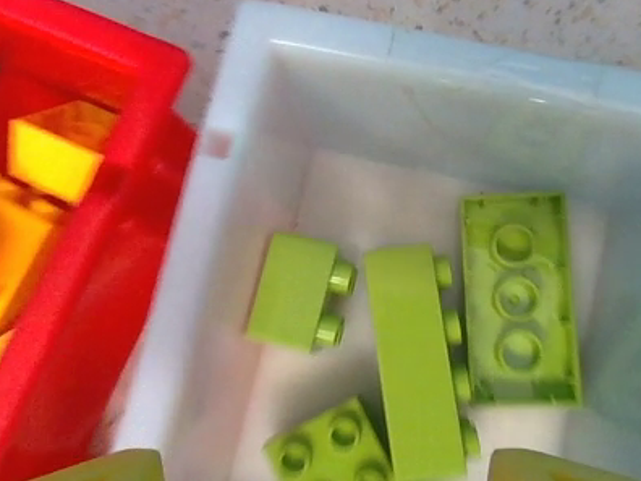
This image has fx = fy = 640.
(1) In terms of the image's left and right, which way does the red bin near 118,157 go to reach the white bin near 491,60?
A) right B) left
Solution: A) right
(2) On the screen, which way vertically is the red bin near 118,157 from the white bin near 491,60? Up or down?
A) down B) up
Solution: A) down
(3) Does a forward translation of 10 cm leave the gripper's fingertips short of the point level with the red bin near 118,157?
A) No B) Yes
Solution: A) No
